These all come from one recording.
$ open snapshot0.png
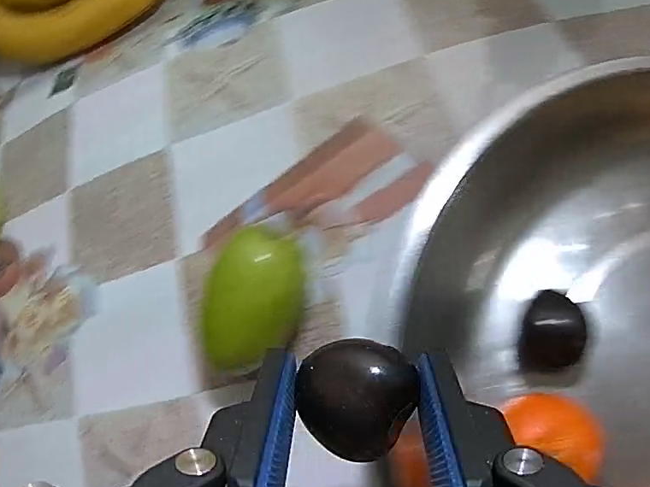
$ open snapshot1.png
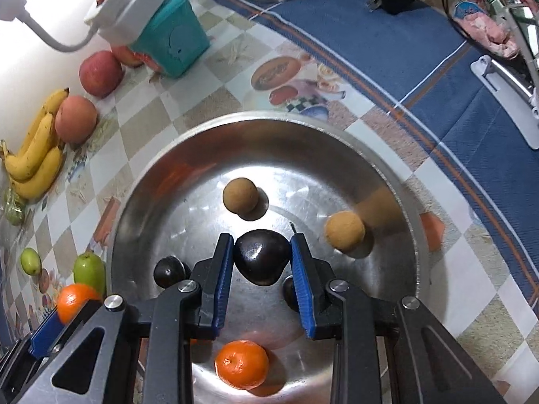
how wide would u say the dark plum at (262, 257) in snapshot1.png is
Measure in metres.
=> 0.027
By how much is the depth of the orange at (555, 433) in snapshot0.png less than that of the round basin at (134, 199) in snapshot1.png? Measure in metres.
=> 0.049
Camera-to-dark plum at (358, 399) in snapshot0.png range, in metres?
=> 0.111
